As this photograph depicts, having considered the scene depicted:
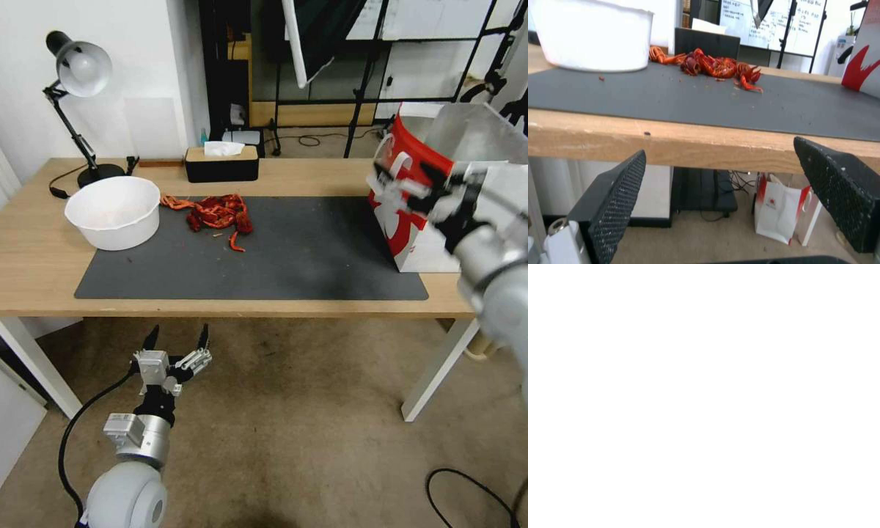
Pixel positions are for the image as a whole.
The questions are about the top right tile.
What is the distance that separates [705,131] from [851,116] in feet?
0.89

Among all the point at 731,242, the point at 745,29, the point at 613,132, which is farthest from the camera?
the point at 745,29

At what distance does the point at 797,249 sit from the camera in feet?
3.42

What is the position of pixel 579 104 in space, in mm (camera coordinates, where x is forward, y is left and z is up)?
(189, 132, 24)

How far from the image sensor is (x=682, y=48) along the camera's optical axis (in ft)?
1.99

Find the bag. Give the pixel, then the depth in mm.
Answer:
(863, 70), 509 mm

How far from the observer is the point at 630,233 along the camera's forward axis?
0.99m

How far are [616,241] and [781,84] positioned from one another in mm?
464

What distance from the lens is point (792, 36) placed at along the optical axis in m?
2.51

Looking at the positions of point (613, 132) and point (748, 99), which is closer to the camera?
point (613, 132)

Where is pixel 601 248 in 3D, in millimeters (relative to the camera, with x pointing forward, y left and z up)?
(70, 40, -34)

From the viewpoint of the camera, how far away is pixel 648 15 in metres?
0.34

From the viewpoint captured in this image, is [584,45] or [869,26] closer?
[584,45]

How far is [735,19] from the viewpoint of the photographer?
233.3cm

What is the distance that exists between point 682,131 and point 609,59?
0.22 m

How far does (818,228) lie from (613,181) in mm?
1446

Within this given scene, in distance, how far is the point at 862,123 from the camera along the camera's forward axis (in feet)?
0.87

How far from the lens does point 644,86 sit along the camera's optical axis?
27.7cm
